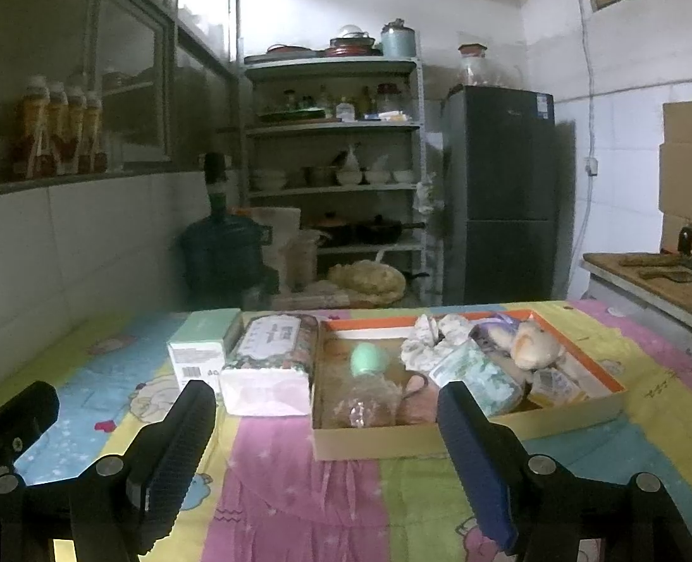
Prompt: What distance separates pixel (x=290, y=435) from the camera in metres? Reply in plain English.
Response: From the lens, pixel (x=290, y=435) is about 0.33 m away.

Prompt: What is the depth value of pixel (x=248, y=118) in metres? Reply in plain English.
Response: Pixel (x=248, y=118) is at a depth of 2.22 m.

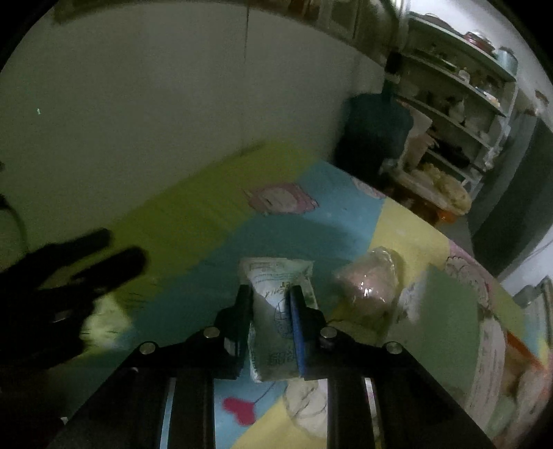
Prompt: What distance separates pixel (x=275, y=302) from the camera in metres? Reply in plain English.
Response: From the lens, pixel (x=275, y=302) is about 0.11 m away.

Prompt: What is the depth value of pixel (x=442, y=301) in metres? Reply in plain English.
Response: Pixel (x=442, y=301) is at a depth of 0.11 m.

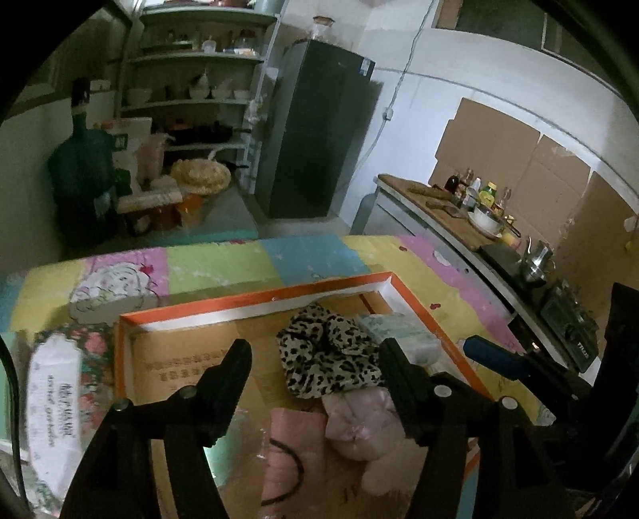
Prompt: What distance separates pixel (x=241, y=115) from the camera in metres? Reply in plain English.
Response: From the lens, pixel (x=241, y=115) is about 1.58 m away.

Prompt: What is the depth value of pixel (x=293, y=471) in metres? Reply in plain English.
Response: Pixel (x=293, y=471) is at a depth of 0.12 m.

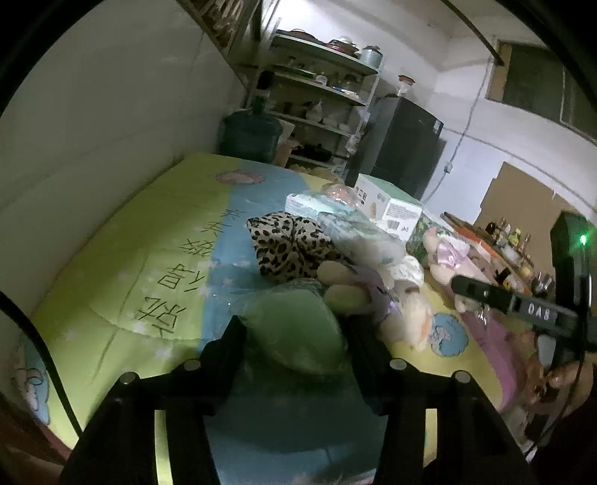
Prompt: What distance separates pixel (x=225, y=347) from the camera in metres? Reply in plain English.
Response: From the lens, pixel (x=225, y=347) is about 0.09 m away.

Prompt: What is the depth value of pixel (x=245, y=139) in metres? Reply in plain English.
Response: Pixel (x=245, y=139) is at a depth of 0.87 m.

